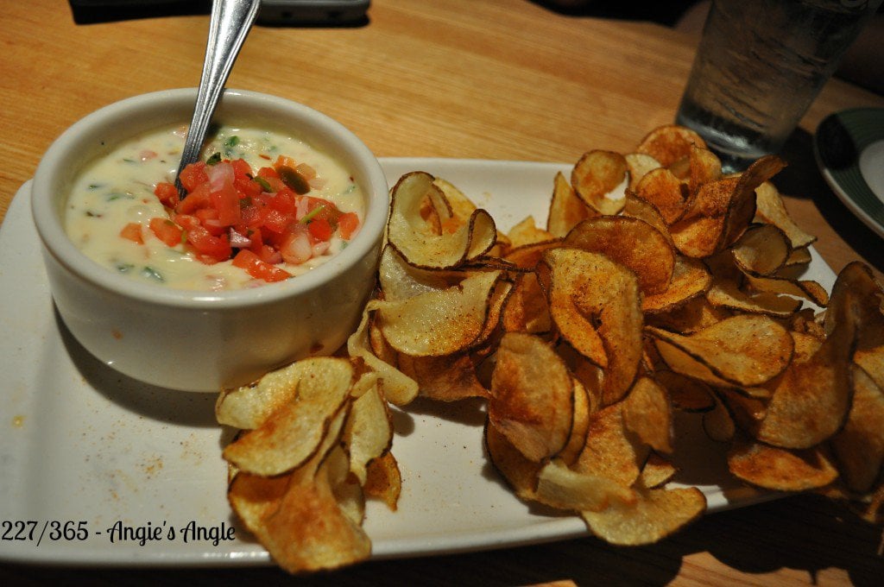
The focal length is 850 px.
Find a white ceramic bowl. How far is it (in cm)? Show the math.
Pixel: (206, 318)
Opposite edges: (44, 246), (373, 275)
Span in the image = √((373 − 44)² + (275 − 246)²) = 330 px
Real span ≈ 10.4 cm
Depth = focal length × real span ÷ span in the image = 850 × 10.4 ÷ 330 = 26.8 cm
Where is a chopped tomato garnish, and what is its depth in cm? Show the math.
Pixel: (249, 215)
Opposite edges: (126, 227), (358, 224)
Span in the image = √((358 − 126)² + (227 − 224)²) = 232 px
Real span ≈ 7.8 cm
Depth = focal length × real span ÷ span in the image = 850 × 7.8 ÷ 232 = 28.6 cm
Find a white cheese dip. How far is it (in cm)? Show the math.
Pixel: (139, 204)
Opposite edges: (65, 219), (354, 182)
Span in the image = √((354 − 65)² + (219 − 182)²) = 291 px
Real span ≈ 9.9 cm
Depth = focal length × real span ÷ span in the image = 850 × 9.9 ÷ 291 = 28.9 cm
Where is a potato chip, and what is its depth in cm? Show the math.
Pixel: (813, 388)
Opposite edges: (781, 446), (854, 308)
Span in the image = √((854 − 781)² + (446 − 308)²) = 156 px
Real span ≈ 4.9 cm
Depth = focal length × real span ÷ span in the image = 850 × 4.9 ÷ 156 = 26.7 cm
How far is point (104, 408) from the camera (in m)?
0.27
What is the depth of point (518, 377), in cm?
26.5
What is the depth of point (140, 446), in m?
0.27
